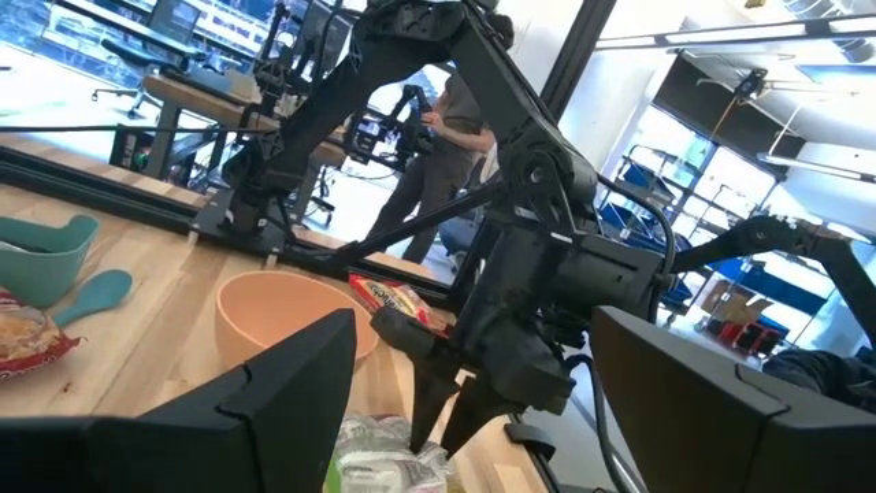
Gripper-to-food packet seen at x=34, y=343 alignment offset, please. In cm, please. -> Left by 29.6 cm / down by 11.1 cm
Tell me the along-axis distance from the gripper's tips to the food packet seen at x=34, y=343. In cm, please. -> 17.0 cm
